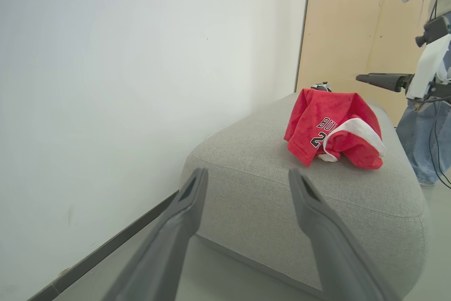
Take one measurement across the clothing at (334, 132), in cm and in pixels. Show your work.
Real span ~ 14.1 cm
Endpoints: (333, 161), (336, 93)
Span in the image = sqrt((336 - 333)**2 + (161 - 93)**2) = 68 px
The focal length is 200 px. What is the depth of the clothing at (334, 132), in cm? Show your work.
Depth = focal length * real span / span in the image = 200 * 14.1 / 68 = 41.5 cm
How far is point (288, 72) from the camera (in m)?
1.694
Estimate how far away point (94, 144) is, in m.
0.503
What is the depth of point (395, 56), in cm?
161.1
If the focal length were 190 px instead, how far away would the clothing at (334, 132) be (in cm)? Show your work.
Depth = focal length * real span / span in the image = 190 * 14.1 / 68 = 39.4 cm
